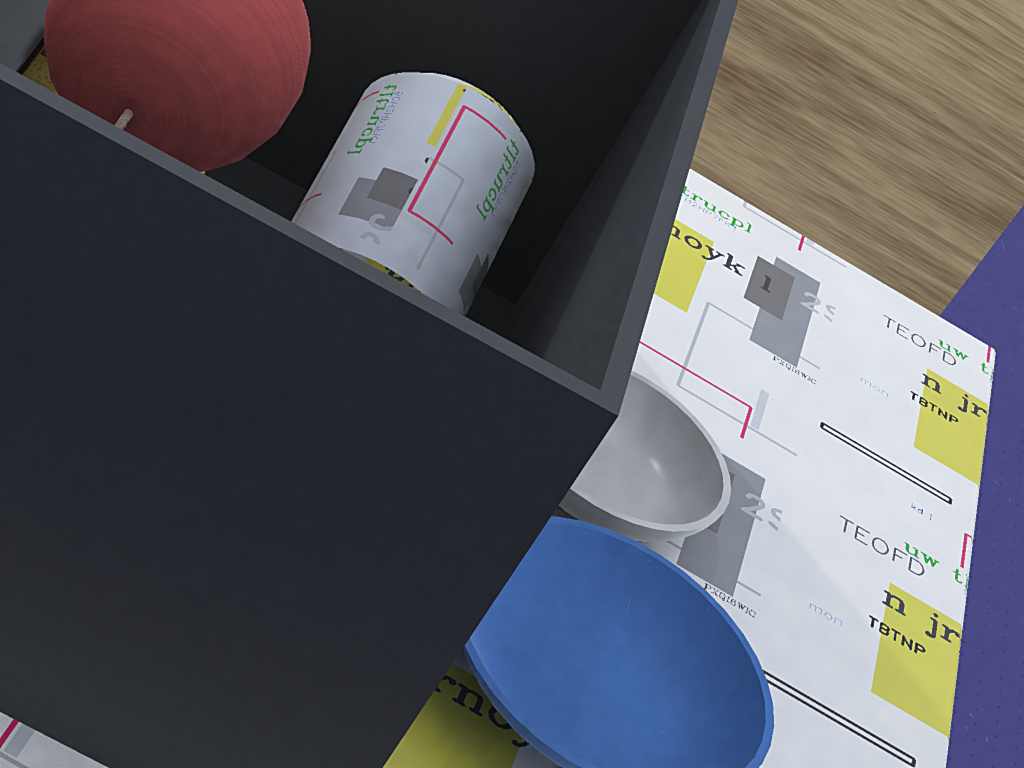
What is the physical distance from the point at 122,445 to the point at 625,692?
0.22 m

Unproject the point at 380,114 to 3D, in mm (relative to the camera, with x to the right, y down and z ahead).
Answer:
(-41, -84, 666)

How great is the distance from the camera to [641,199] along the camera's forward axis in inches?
23.21

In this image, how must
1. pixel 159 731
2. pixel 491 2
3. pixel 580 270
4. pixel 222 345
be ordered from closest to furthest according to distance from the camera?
pixel 222 345 → pixel 159 731 → pixel 580 270 → pixel 491 2

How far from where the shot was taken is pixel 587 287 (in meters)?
0.60

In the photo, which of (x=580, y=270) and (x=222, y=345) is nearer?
(x=222, y=345)

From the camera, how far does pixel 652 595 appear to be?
69.2 cm

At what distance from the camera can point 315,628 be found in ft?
1.70

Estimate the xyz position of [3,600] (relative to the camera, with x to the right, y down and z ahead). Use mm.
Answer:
(-126, 54, 533)

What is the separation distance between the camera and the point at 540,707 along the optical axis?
64.4 cm

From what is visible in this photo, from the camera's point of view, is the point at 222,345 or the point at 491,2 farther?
the point at 491,2

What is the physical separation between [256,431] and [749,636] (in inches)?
11.11

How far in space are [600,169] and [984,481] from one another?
1.57 m

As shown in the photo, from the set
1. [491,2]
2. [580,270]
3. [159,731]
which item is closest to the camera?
[159,731]

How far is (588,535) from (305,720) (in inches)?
6.90

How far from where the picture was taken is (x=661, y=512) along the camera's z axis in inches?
29.35

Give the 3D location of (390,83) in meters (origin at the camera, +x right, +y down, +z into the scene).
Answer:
(-0.038, -0.094, 0.675)

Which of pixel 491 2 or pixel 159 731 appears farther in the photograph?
pixel 491 2

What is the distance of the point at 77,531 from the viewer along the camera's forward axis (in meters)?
0.52

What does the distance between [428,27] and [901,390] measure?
0.27 metres

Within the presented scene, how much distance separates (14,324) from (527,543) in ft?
0.42

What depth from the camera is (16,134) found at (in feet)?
1.51

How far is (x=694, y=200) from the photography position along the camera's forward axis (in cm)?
94.0
